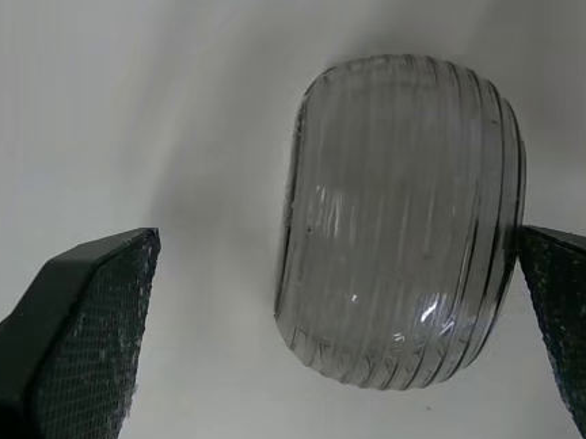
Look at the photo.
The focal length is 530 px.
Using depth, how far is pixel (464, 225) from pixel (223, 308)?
5.4 centimetres or so.

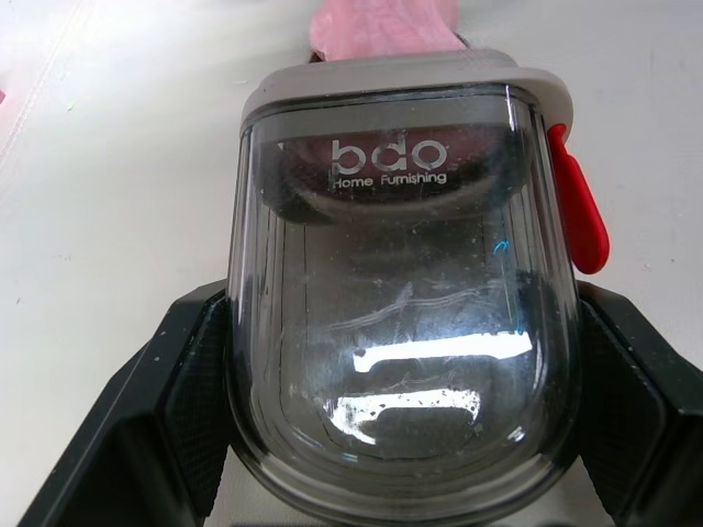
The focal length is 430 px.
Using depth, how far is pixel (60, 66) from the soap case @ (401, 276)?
22.3 centimetres or so.

